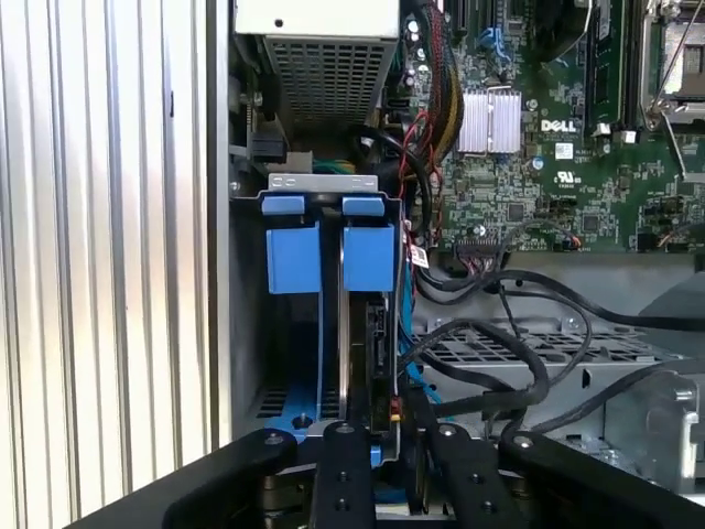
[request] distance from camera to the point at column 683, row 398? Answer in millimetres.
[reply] 190
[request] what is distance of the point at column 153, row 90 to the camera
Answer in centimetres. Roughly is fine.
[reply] 31
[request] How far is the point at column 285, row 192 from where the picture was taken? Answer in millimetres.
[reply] 176
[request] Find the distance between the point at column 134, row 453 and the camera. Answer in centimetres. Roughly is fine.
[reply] 32
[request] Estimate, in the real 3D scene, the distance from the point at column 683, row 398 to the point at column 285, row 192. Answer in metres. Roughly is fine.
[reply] 0.19
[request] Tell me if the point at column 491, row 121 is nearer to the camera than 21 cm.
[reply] No.
